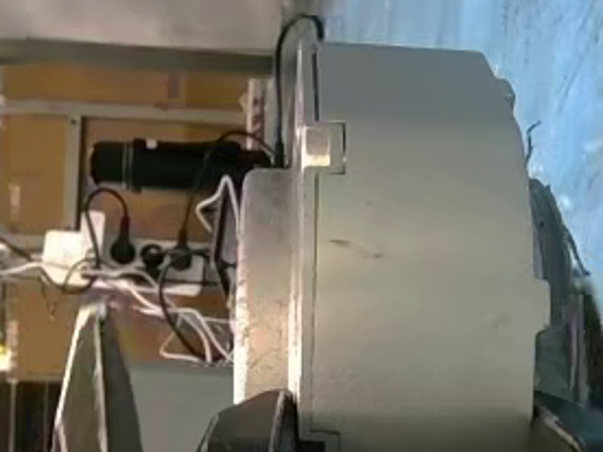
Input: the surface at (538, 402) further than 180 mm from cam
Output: Nope
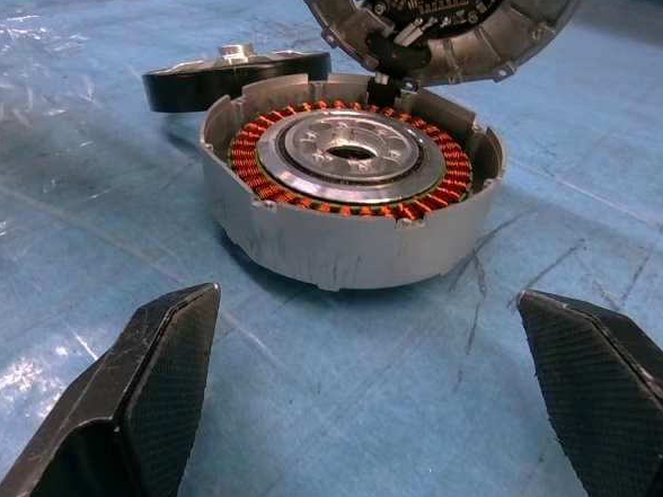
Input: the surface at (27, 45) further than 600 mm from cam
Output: Nope
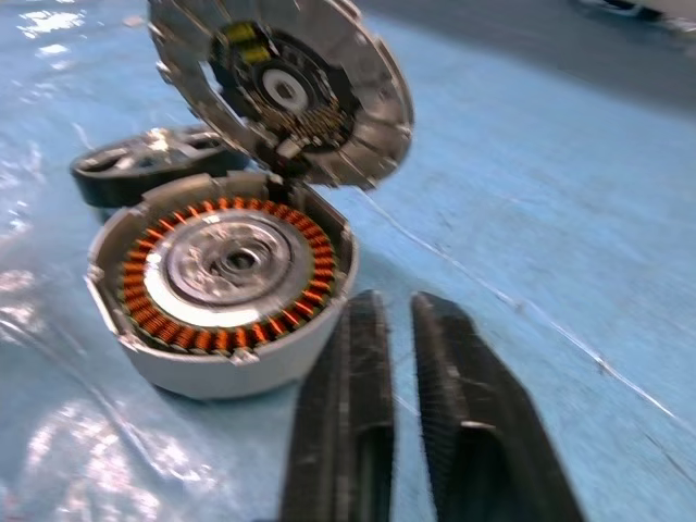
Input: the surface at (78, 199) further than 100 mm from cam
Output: Yep
